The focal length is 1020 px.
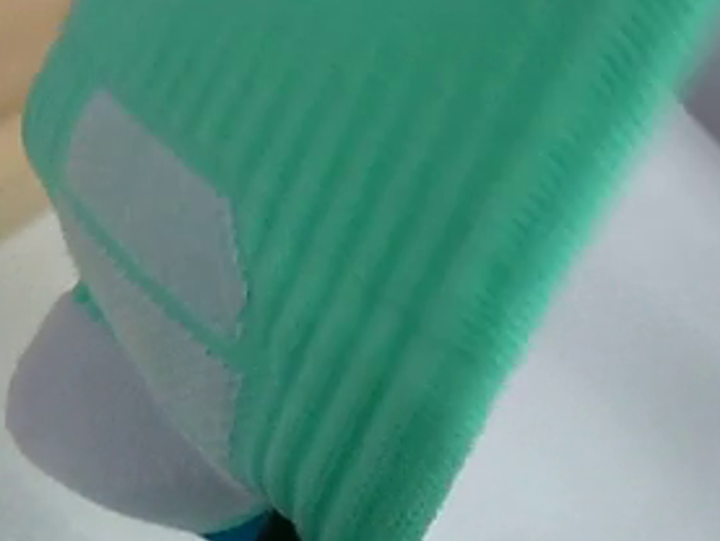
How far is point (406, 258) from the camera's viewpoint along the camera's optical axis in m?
0.094

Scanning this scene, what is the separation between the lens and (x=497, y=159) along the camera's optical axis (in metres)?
0.088

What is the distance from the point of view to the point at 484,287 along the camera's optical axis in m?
0.088

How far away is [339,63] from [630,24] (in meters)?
0.031

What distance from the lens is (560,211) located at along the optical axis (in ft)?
0.277

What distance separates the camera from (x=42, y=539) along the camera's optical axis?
0.987 ft

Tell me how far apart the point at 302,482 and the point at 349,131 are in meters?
0.035

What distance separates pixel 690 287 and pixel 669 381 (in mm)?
66

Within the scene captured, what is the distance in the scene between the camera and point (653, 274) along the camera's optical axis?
52.1 cm

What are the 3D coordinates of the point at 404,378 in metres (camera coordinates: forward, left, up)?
(0.093, -0.004, -0.010)

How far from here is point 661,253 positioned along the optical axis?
532 millimetres

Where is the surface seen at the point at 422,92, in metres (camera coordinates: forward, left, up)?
(0.095, -0.006, 0.016)

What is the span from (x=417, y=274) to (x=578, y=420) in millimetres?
370

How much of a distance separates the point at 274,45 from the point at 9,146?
214 millimetres

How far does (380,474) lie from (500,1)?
4.4 centimetres

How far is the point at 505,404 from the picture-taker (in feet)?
1.402

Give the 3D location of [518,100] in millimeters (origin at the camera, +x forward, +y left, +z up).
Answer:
(88, -13, 14)

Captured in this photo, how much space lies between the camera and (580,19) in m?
0.086
